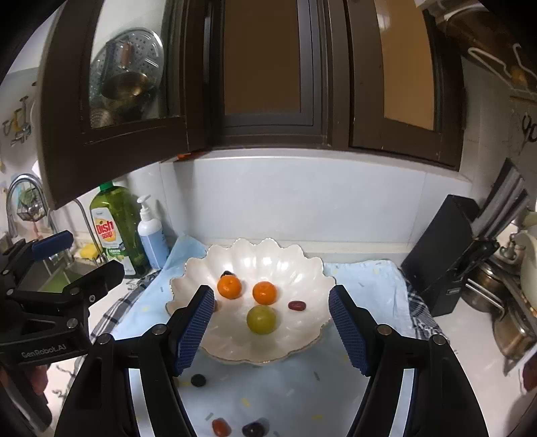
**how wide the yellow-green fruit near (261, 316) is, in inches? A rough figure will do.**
2 inches.

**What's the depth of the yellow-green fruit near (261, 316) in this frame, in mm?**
302 millimeters.

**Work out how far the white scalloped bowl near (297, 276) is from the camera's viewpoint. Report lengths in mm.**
406 millimeters.

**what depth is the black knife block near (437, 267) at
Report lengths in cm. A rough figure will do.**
30 centimeters.

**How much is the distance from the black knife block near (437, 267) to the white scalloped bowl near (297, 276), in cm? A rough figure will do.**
29 centimeters.

